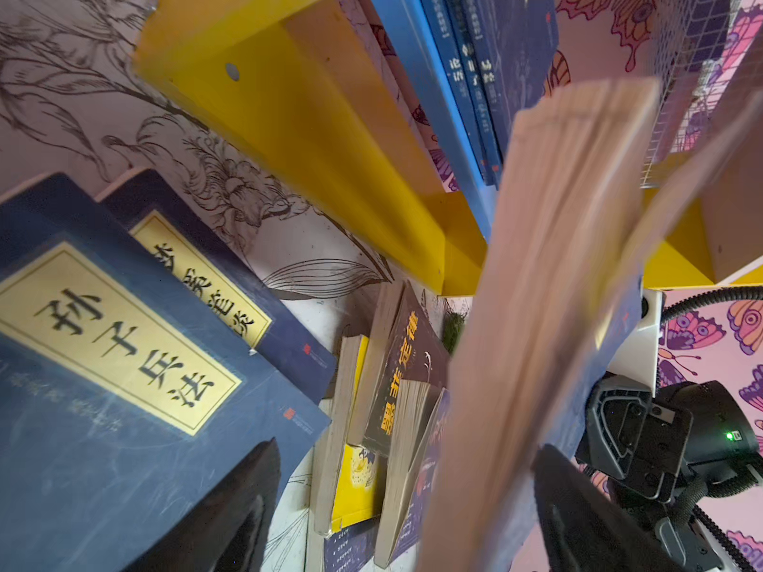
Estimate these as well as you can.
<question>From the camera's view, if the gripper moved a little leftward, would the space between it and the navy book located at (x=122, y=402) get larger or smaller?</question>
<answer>smaller</answer>
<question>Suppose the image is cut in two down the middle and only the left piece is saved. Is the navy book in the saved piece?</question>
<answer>yes</answer>
